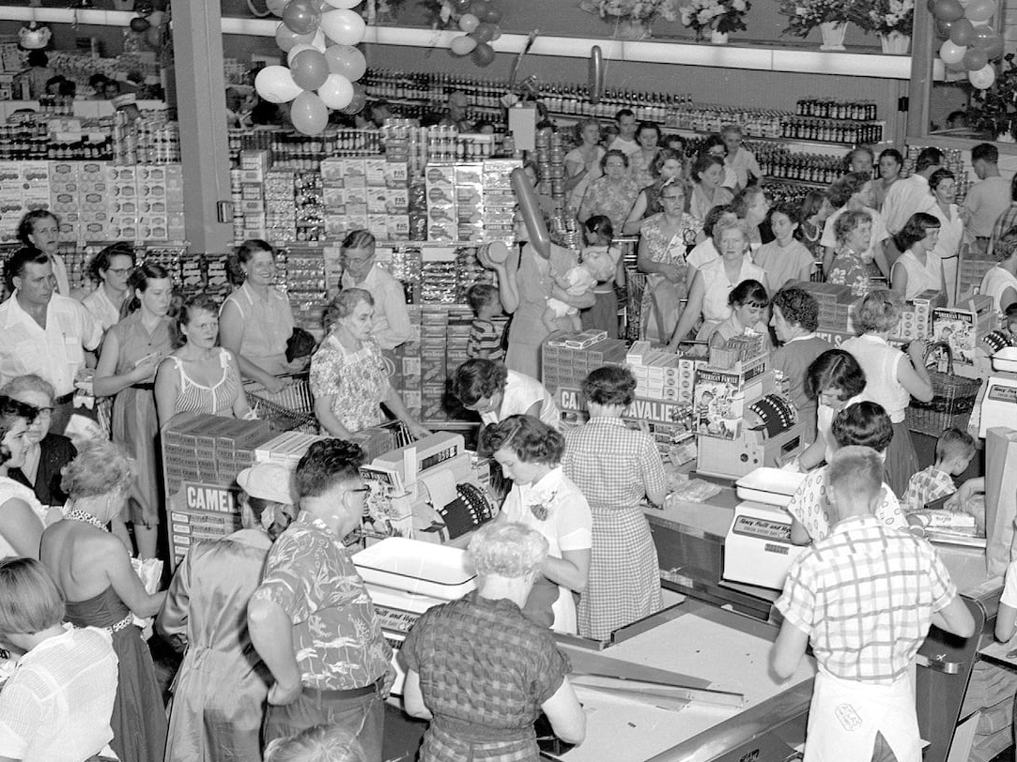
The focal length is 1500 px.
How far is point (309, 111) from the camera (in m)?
10.70
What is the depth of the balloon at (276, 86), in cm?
1060.9
